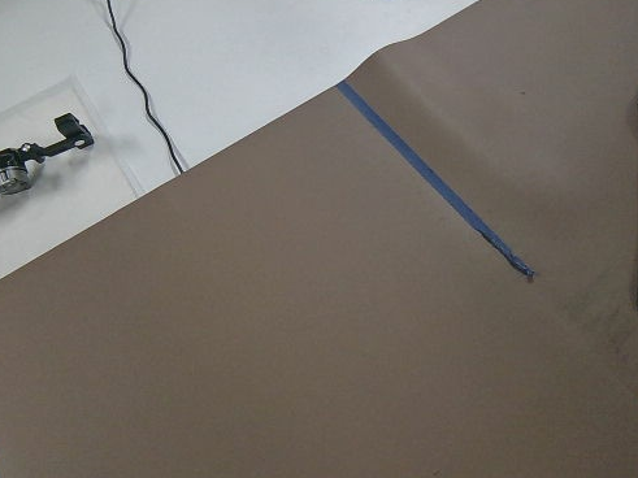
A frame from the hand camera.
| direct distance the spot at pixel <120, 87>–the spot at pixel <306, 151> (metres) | 0.33 |
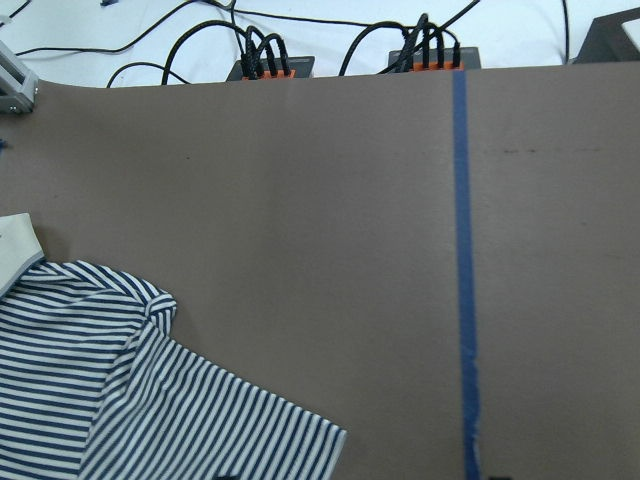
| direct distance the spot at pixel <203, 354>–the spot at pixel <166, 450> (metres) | 0.06 |
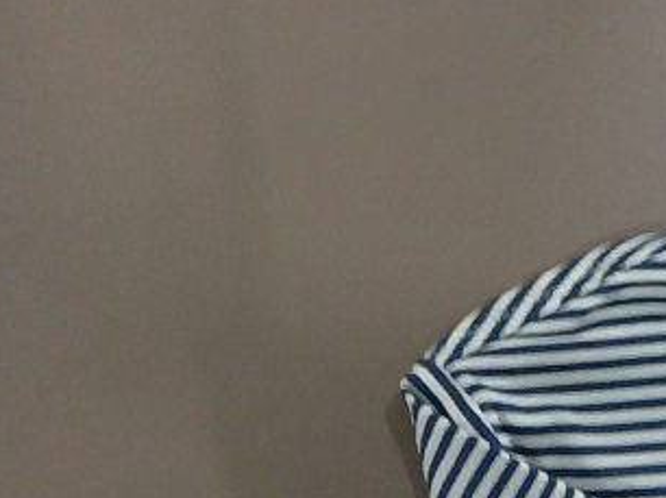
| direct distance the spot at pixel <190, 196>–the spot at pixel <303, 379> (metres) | 0.07 |
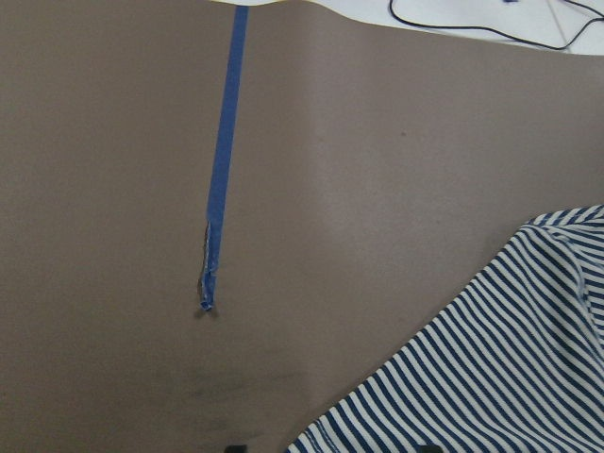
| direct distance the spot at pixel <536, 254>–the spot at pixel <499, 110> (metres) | 0.13 |
